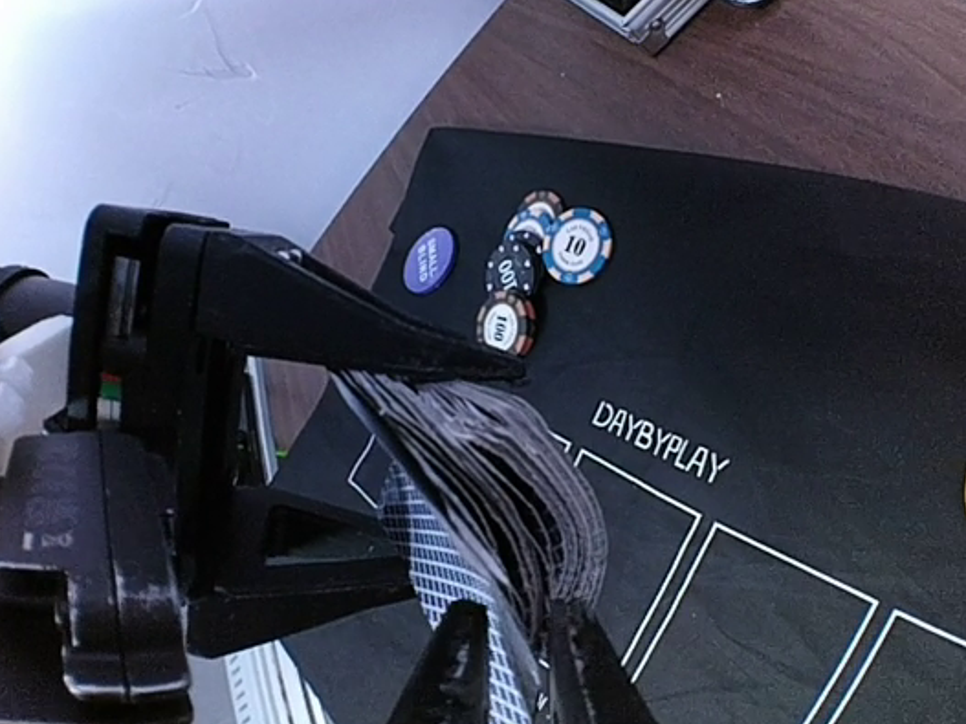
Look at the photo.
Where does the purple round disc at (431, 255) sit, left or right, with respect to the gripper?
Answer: left
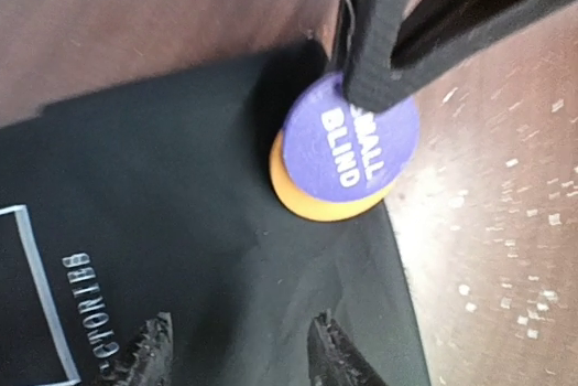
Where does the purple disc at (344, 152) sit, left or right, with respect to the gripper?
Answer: right
